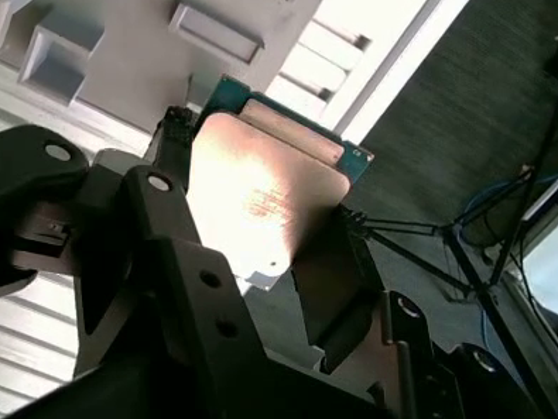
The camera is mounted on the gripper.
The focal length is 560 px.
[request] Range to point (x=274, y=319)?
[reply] roughly 64.4 in
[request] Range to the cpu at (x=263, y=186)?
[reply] roughly 5.7 in
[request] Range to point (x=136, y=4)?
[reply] roughly 13.1 in
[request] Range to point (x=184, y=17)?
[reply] roughly 12.9 in
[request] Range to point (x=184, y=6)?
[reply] roughly 12.8 in
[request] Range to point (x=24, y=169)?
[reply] roughly 3.6 in
